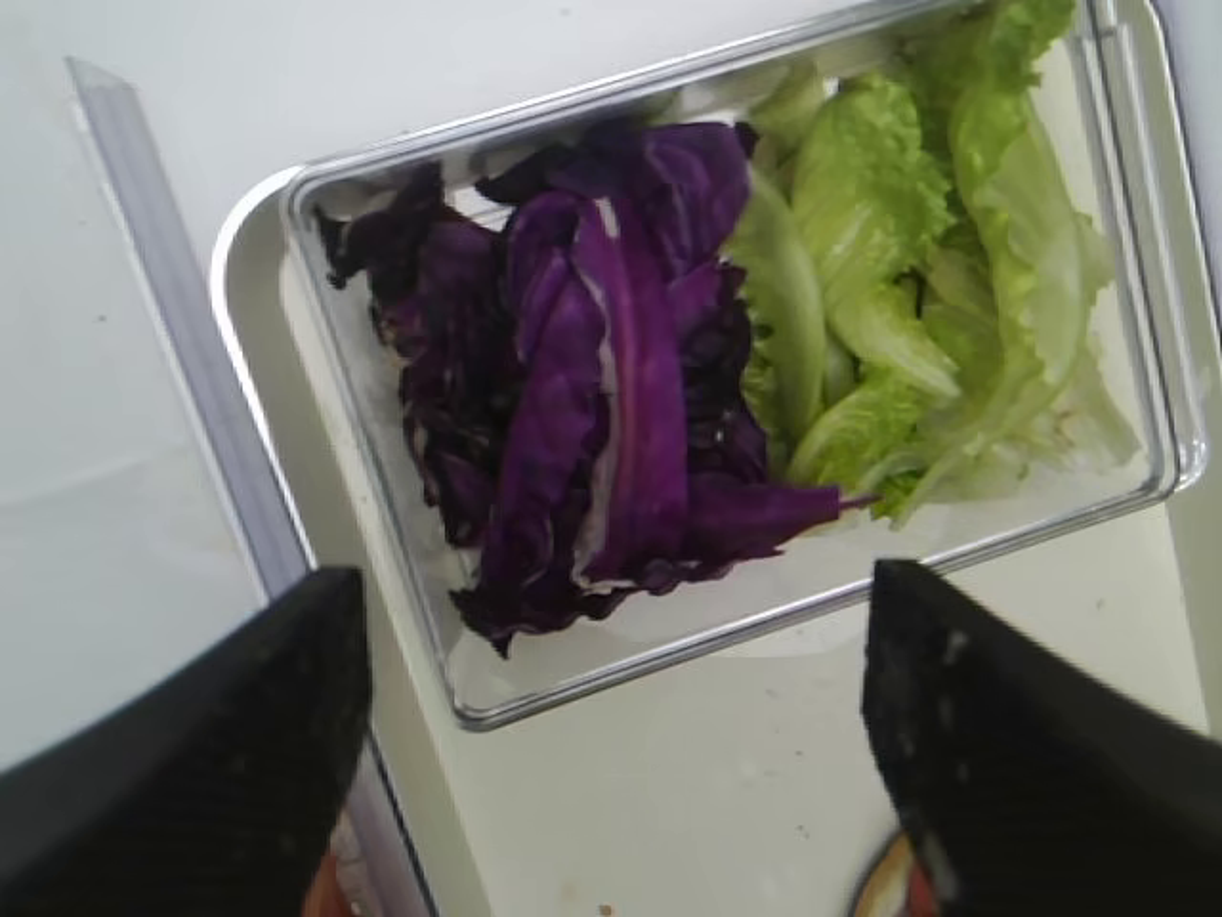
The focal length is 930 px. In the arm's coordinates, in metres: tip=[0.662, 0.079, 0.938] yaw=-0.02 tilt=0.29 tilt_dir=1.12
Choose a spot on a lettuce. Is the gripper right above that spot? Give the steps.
Lettuce: pixel (917, 287)
Going straight down, the gripper lands at: (555, 479)
Gap right in the picture ≈ 0.094 m
Gap up in the picture ≈ 0.047 m
Picture right, in the arm's axes = (cos(yaw), sin(yaw)) = (cos(-0.02), sin(-0.02)) = (1.000, -0.020)
Picture up, in the arm's axes = (-sin(yaw), cos(yaw)) = (0.020, 1.000)
Move = gap right × picture right + gap up × picture up = 0.094 × (1.000, -0.020) + 0.047 × (0.020, 1.000) = (0.095, 0.045) m
New position = tip + move = (0.662, 0.079) + (0.095, 0.045) = (0.757, 0.124) m
Distance to move = √(0.095² + 0.045²) = 0.105 m
Lined up (within 0.02 m)? 0.105 ≥ 0.02, so no
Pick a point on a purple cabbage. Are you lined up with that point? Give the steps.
Purple cabbage: pixel (594, 383)
Going straight down, the gripper lands at: (555, 479)
Gap right in the picture ≈ 0.010 m
Gap up in the picture ≈ 0.024 m
Picture right, in the arm's axes = (cos(yaw), sin(yaw)) = (cos(-0.02), sin(-0.02)) = (1.000, -0.020)
Picture up, in the arm's axes = (-sin(yaw), cos(yaw)) = (0.020, 1.000)
Move = gap right × picture right + gap up × picture up = 0.010 × (1.000, -0.020) + 0.024 × (0.020, 1.000) = (0.010, 0.024) m
New position = tip + move = (0.662, 0.079) + (0.010, 0.024) = (0.672, 0.103) m
Distance to move = √(0.010² + 0.024²) = 0.026 m
Lined up (within 0.02 m)? 0.026 ≥ 0.02, so no
